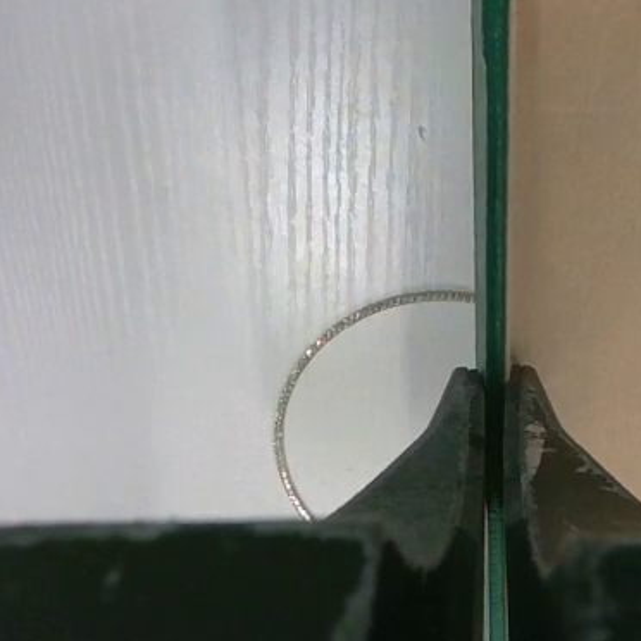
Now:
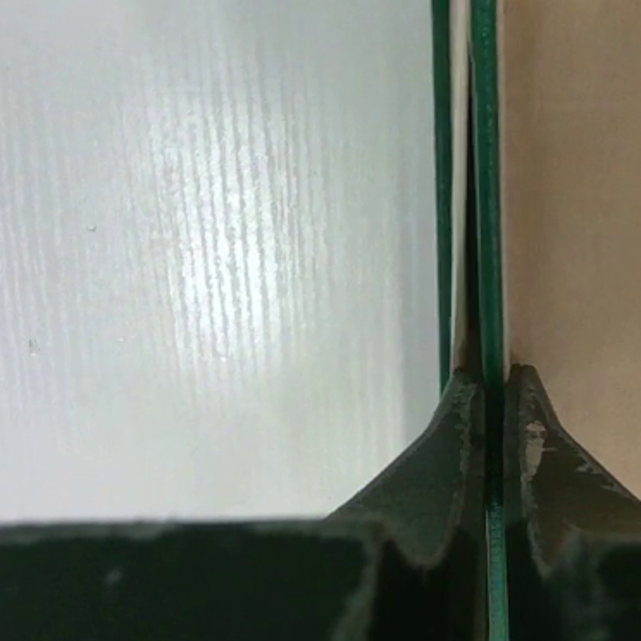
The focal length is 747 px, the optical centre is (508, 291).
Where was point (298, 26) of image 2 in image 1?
out of view
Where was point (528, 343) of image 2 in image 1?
moved
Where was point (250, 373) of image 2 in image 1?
out of view
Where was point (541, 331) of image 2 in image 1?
moved
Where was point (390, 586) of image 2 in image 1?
on the gripper
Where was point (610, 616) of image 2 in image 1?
on the gripper
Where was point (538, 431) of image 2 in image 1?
on the gripper
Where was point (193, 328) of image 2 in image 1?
out of view
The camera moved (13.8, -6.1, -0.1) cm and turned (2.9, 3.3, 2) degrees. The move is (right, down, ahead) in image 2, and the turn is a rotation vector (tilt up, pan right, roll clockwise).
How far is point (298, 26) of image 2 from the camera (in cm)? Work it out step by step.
Match in image 1: out of view, so can't triangulate
Estimated depth ≈ 18.7 cm
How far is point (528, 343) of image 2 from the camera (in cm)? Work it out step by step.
Match in image 1: it moved, so can't triangulate
Estimated depth ≈ 14.7 cm
